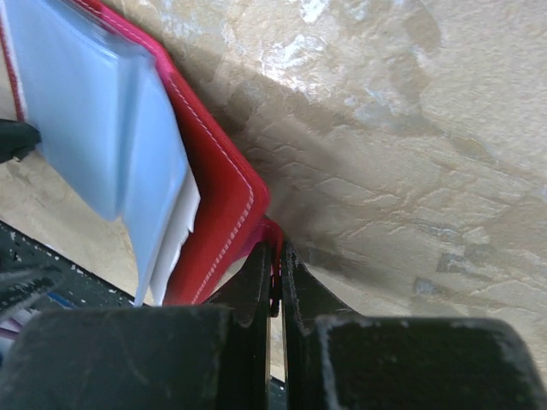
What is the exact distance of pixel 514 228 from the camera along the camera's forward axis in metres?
0.103

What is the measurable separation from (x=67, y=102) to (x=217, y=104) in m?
0.069

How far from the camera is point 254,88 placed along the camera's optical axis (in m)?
0.117

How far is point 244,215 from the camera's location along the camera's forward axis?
9.9 centimetres

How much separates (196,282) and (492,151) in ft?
0.350

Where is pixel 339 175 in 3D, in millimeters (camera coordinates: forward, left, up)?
(120, -21, 12)

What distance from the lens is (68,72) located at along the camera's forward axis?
0.130 meters

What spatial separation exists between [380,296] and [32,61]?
0.180m

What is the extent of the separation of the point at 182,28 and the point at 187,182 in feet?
0.186

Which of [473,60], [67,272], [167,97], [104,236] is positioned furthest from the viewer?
[67,272]

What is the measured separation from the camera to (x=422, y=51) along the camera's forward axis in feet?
0.296

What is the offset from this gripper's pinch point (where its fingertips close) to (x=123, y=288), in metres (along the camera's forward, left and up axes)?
(0.095, 0.113, -0.039)

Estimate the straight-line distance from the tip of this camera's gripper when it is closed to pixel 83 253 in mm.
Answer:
172

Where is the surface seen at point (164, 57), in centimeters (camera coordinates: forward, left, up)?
(11.6, 4.0, 5.3)

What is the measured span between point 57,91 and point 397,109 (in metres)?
0.139

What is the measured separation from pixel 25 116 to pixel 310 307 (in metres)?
0.191

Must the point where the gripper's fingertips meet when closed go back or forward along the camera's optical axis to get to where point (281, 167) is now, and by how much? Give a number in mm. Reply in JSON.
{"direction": "back", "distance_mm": 20}

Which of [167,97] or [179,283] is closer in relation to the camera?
[167,97]

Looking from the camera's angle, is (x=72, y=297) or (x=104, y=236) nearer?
(x=104, y=236)

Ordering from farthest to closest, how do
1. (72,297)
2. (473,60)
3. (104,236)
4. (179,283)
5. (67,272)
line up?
(72,297) > (67,272) > (104,236) > (179,283) > (473,60)

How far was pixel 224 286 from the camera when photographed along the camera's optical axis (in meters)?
0.094

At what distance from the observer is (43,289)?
0.131 m

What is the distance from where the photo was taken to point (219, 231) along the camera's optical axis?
0.110 metres

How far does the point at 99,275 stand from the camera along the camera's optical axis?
25.1 cm

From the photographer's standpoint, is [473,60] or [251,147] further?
[251,147]

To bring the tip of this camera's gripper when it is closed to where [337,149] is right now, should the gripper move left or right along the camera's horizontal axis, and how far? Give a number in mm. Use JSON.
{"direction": "right", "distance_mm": 21}

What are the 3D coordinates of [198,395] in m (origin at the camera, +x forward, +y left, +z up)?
(0.030, 0.007, -0.017)
